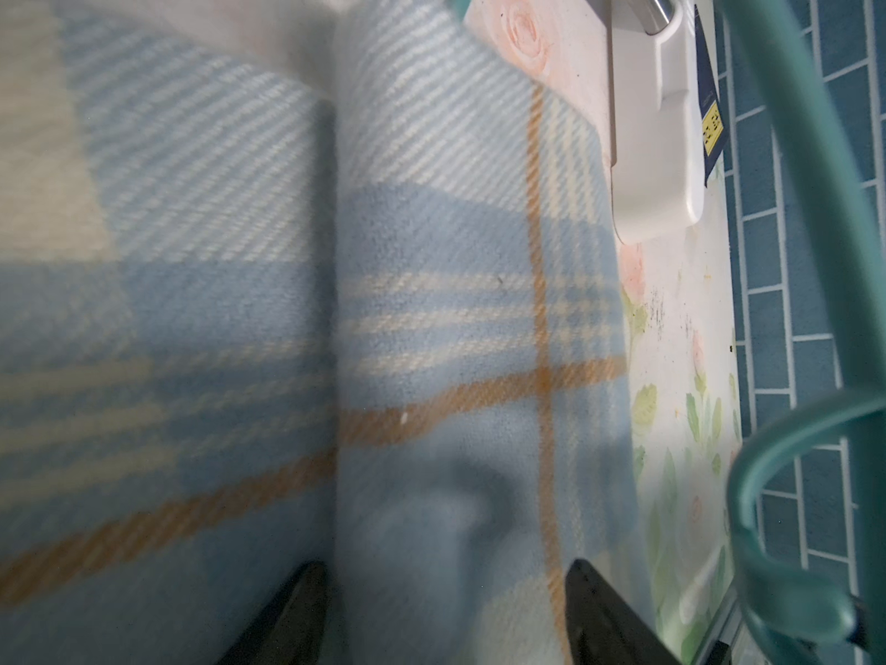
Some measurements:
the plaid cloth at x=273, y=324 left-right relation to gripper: Left
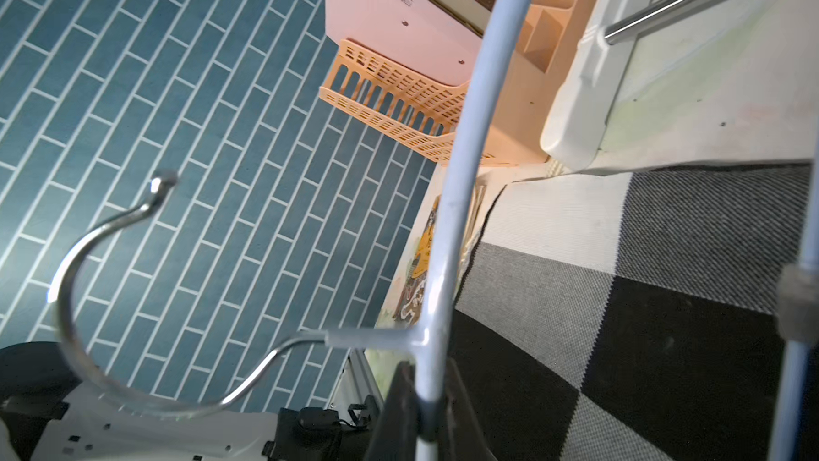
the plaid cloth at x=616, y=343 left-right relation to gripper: Right
